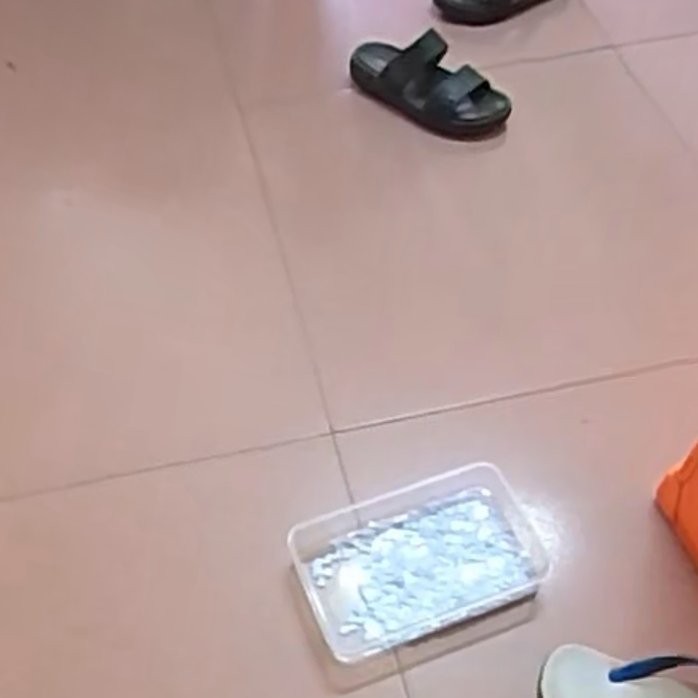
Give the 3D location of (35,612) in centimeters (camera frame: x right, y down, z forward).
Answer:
(-30.8, 25.9, 85.5)

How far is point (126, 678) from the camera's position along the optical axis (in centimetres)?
82.7

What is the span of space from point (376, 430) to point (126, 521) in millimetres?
300

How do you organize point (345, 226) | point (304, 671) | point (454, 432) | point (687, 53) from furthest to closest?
point (345, 226) > point (687, 53) > point (454, 432) > point (304, 671)

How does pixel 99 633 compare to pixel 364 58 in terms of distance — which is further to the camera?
pixel 364 58

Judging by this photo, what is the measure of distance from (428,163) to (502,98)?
174 mm

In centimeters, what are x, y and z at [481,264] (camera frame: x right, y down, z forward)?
(22.0, -13.9, 152.9)

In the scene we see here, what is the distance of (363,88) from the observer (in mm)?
1409

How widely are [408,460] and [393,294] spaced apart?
0.62 metres

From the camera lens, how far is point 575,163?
1.45m

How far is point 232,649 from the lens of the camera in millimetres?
850

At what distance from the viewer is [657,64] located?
1.40 m

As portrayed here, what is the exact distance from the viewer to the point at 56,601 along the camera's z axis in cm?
86.6

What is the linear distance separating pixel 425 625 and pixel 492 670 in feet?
0.25

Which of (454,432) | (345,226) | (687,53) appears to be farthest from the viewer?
(345,226)

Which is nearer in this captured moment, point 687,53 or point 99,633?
point 99,633

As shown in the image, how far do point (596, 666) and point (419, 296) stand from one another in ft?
2.79

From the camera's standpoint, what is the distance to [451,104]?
1348mm

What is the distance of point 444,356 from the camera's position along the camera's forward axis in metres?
1.57

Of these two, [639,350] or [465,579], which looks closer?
[465,579]

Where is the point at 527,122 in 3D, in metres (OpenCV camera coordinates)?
(0.274, -0.345, 1.431)

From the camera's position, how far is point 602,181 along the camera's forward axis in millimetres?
1444

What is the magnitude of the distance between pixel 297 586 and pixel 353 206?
0.82 metres
